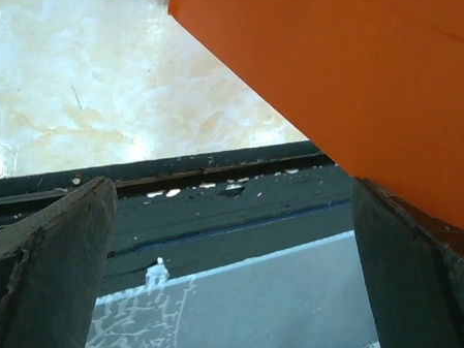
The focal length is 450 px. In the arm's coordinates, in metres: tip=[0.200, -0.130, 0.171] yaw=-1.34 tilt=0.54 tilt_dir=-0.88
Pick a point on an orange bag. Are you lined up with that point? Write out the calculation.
Orange bag: at (429, 9)
Spot straight below the gripper: (103, 15)
Offset right in the image ≈ 0.050 m
Offset up in the image ≈ 0.058 m
Image right, in the arm's axes = (cos(yaw), sin(yaw)) = (cos(-1.34), sin(-1.34)) = (0.229, -0.973)
Image up, in the arm's axes = (-sin(yaw), cos(yaw)) = (0.973, 0.229)
Move = offset right * image right + offset up * image up = 0.050 * (0.229, -0.973) + 0.058 * (0.973, 0.229) = (0.068, -0.035) m
Target = tip + move = (0.200, -0.130) + (0.068, -0.035) = (0.268, -0.165) m
Distance to move = sqrt(0.068^2 + (-0.035)^2) = 0.076 m
Lined up (within 0.02 m)? 0.076 >= 0.02, so no
